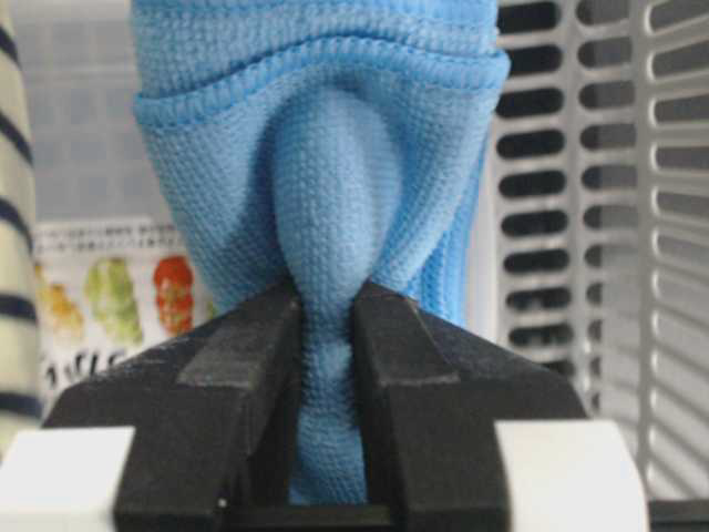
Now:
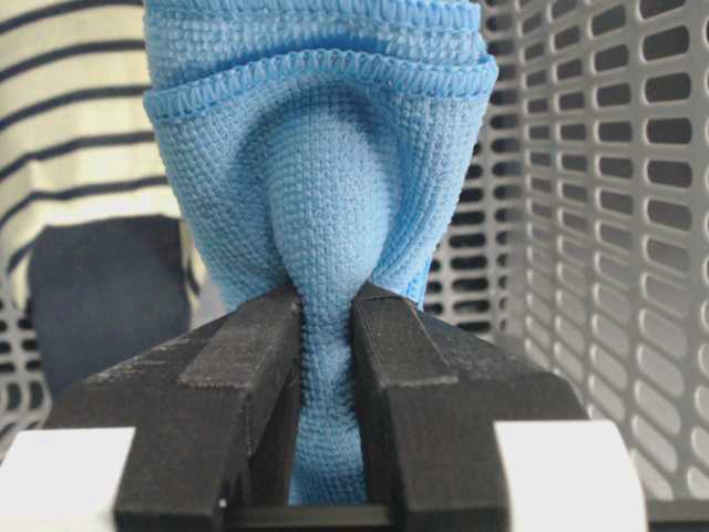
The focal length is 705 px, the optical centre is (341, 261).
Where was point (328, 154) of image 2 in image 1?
moved
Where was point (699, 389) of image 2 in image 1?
out of view
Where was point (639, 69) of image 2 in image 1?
out of view
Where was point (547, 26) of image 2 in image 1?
out of view
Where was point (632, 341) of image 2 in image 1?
out of view
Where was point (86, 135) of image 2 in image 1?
out of view
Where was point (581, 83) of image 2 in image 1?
out of view
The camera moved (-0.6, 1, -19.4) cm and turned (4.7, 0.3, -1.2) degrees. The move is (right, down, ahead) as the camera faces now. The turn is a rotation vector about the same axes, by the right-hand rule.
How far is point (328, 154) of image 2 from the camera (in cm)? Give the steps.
Match in image 1: it moved, so can't triangulate
Depth ≈ 13.1 cm
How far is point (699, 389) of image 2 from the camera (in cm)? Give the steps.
Match in image 1: out of view, so can't triangulate
Depth ≈ 25.9 cm
